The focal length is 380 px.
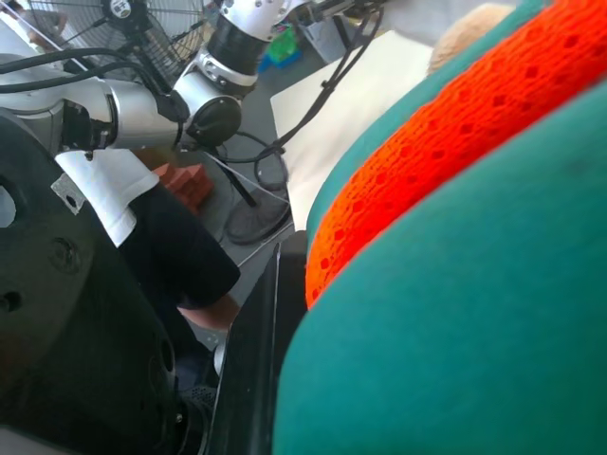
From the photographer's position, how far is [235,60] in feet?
1.245

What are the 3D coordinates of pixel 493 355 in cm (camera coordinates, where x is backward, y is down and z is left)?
(-4.6, 1.6, -2.5)

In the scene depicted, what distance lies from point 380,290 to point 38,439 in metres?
0.218

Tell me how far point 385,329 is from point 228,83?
391 millimetres

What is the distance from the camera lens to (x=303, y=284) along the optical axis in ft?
0.233

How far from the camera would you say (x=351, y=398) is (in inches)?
2.05

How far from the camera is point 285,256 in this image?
2.96 inches

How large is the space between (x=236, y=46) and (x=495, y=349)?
0.388 meters

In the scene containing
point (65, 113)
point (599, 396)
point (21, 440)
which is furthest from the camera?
point (65, 113)

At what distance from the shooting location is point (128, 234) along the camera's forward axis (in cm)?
66.4

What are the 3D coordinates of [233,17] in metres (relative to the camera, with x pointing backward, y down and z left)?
(-0.353, -0.202, 0.061)

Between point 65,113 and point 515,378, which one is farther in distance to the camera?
point 65,113

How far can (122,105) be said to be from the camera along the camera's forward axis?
1.133ft

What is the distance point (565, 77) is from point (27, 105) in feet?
1.086

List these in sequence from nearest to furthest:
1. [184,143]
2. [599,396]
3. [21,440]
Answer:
[599,396] < [21,440] < [184,143]

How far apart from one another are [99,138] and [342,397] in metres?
0.360

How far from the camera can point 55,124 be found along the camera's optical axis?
0.297 m

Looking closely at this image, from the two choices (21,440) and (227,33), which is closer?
(21,440)

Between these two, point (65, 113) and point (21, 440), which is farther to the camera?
point (65, 113)

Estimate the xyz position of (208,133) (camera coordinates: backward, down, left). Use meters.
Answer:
(-0.417, -0.106, 0.101)

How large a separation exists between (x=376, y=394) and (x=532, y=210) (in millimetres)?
32

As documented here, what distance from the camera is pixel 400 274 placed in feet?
0.178

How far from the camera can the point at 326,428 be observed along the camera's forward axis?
5.3 centimetres
